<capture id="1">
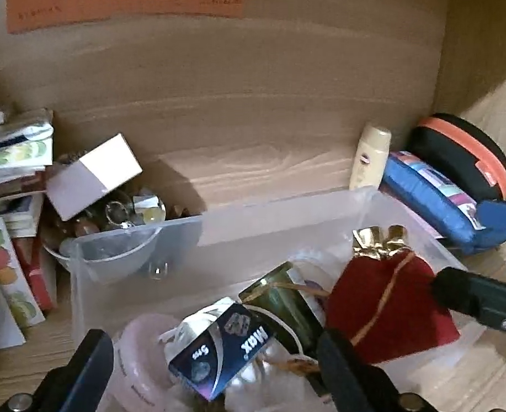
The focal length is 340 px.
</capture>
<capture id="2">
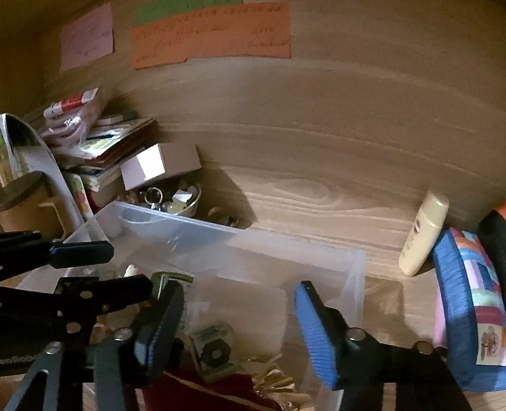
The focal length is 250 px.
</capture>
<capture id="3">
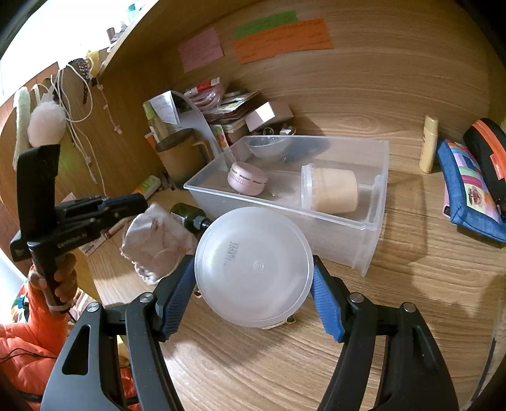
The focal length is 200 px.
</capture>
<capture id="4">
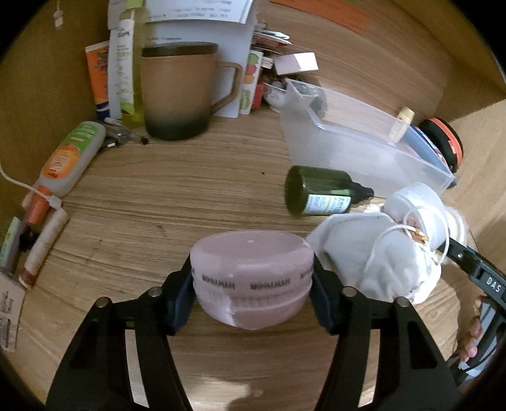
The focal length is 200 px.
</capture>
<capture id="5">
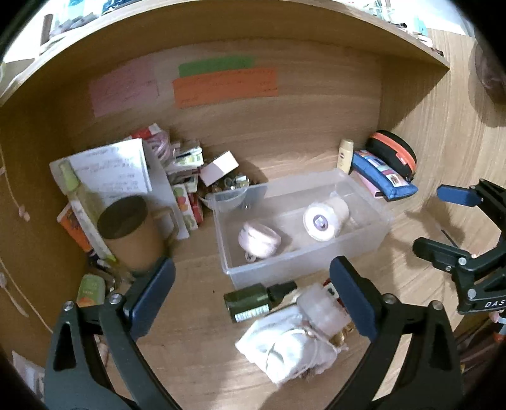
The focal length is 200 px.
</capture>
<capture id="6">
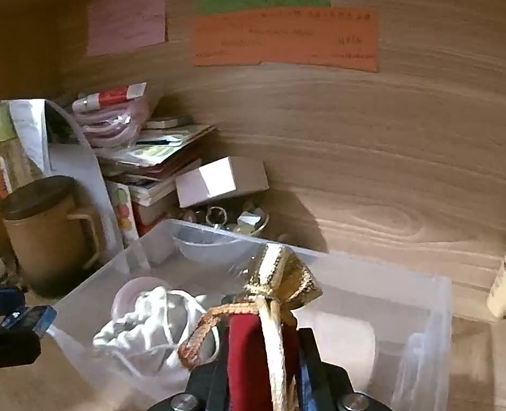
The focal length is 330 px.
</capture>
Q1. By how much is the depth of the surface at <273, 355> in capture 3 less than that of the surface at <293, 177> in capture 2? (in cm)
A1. 14.1 cm

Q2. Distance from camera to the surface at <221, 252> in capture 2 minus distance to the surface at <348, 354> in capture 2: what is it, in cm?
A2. Around 15.2 cm

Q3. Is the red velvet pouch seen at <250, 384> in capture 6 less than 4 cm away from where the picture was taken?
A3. No

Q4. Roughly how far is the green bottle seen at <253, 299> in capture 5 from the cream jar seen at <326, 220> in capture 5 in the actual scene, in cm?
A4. Around 16.3 cm

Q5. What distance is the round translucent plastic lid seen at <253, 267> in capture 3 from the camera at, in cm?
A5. Around 9.9 cm

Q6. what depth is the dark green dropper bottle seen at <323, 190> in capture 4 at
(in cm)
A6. Around 14.3 cm

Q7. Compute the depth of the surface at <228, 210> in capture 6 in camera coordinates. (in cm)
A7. Around 34.5 cm

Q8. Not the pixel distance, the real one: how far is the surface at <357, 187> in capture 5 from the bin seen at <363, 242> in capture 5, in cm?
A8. Around 10.4 cm

